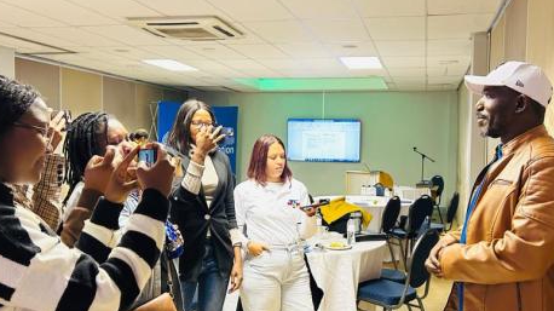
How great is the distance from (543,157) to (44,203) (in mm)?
1468

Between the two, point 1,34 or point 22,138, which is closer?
point 22,138

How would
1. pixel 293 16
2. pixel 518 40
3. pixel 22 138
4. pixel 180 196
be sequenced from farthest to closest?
1. pixel 293 16
2. pixel 518 40
3. pixel 180 196
4. pixel 22 138

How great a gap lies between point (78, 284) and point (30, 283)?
0.27 ft

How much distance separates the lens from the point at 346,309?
348 centimetres

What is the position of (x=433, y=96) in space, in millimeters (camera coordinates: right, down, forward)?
(2989, -1129, 9980)

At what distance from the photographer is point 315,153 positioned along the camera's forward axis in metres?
10.5

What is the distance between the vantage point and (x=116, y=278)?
1.07 m

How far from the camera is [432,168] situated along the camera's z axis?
32.7 ft

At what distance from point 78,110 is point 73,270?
23.9 feet

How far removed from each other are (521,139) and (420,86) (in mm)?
8238

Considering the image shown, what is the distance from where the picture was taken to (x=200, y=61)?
6.80m

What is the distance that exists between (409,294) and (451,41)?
2.82 m

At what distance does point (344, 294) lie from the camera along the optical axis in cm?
349

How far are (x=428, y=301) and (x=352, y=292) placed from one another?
1.62m

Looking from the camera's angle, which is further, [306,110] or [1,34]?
[306,110]

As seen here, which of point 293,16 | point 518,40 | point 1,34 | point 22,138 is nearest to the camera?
point 22,138

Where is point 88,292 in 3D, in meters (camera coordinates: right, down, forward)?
(-0.36, 0.26, 1.01)

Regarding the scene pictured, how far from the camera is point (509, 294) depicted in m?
1.41

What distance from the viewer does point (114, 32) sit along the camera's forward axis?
16.7 ft

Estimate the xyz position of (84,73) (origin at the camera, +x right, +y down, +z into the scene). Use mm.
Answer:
(-2838, -1210, 7880)

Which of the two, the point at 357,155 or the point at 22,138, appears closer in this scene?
the point at 22,138

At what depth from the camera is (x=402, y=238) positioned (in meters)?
5.81
